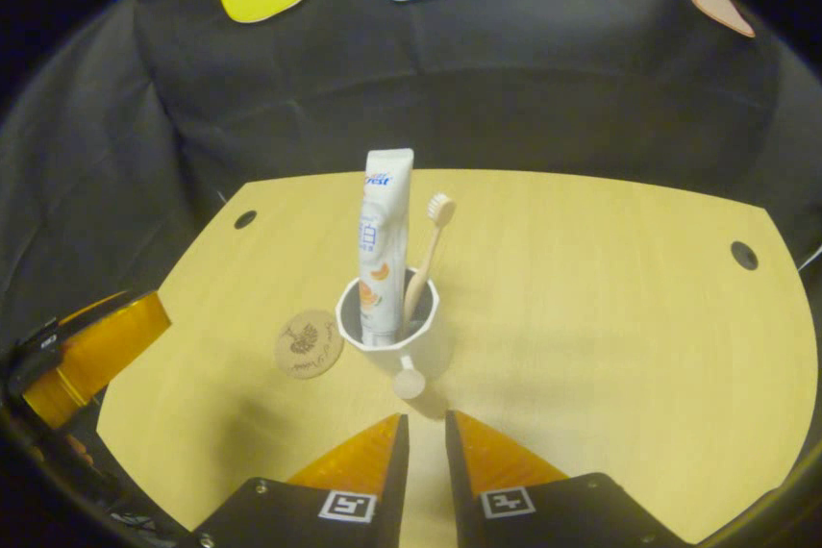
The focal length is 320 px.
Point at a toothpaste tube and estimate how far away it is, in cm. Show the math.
Position in the image: (384, 231)
Opposite edges: (359, 247), (407, 247)
Size in pixels = 407 - 359 = 48 px
Actual size ~ 2.9 cm
Depth = focal length * actual size / size in pixels = 320 * 2.9 / 48 = 19.3 cm
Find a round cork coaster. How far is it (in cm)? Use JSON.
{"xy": [309, 343], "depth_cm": 32.0}
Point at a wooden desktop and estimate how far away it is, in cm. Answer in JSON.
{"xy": [627, 326], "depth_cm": 25.0}
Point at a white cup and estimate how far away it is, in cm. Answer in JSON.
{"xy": [430, 337], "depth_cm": 20.2}
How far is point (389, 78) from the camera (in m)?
0.386
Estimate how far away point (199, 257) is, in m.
0.511
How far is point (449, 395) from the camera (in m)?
0.260
